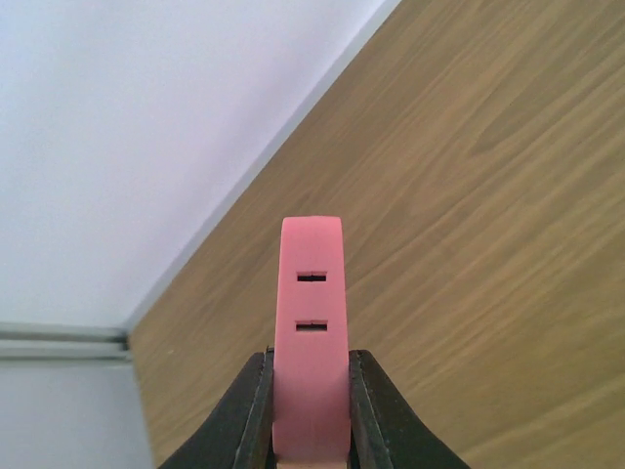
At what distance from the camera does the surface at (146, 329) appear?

36.5cm.

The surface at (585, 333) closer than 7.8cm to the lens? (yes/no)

No.

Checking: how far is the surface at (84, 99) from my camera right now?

23.4cm.

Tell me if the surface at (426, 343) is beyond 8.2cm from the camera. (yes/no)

Yes.

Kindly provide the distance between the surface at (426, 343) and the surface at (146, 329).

27.6cm.

